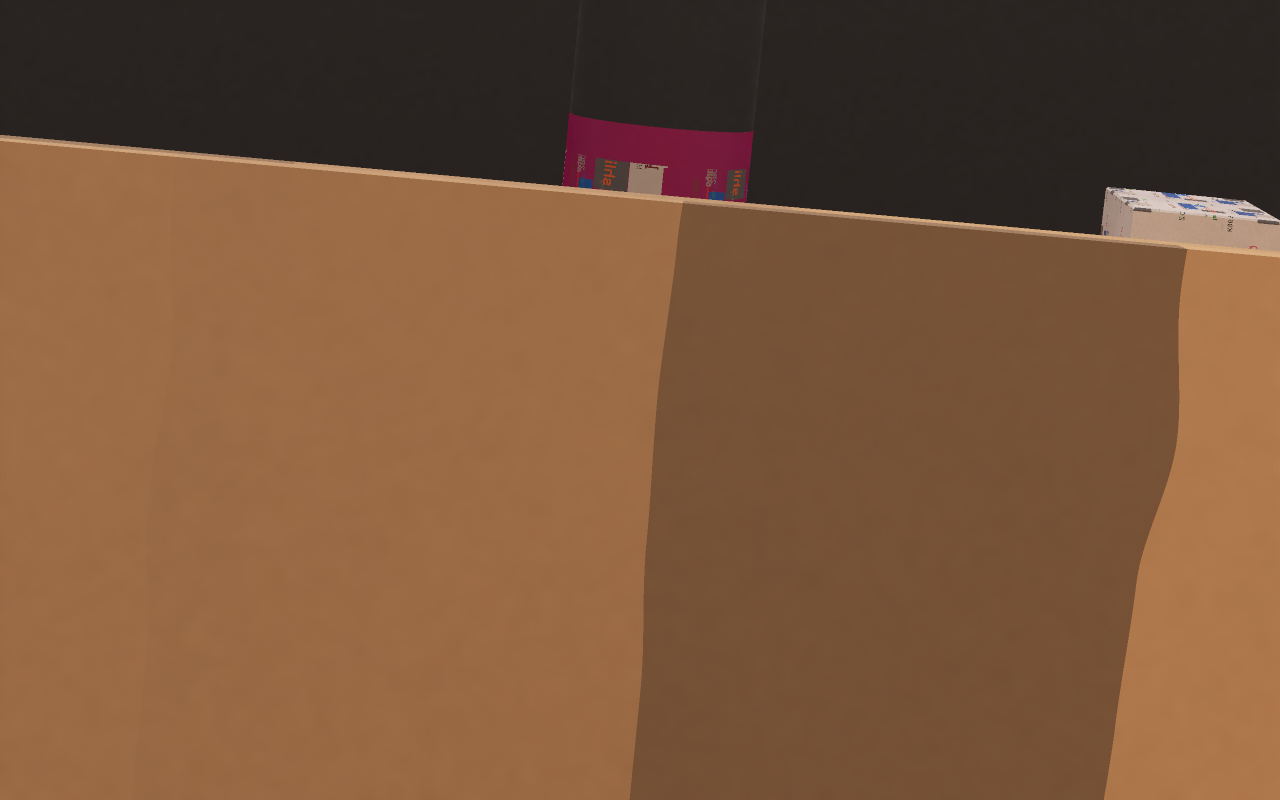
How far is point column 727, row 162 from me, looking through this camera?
Around 1.5 m.
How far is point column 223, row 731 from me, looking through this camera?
Around 1.0 m.
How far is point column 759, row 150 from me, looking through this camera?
Around 2.1 m.
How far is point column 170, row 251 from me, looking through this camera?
Around 1.0 m.
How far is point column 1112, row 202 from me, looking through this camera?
Around 1.4 m.
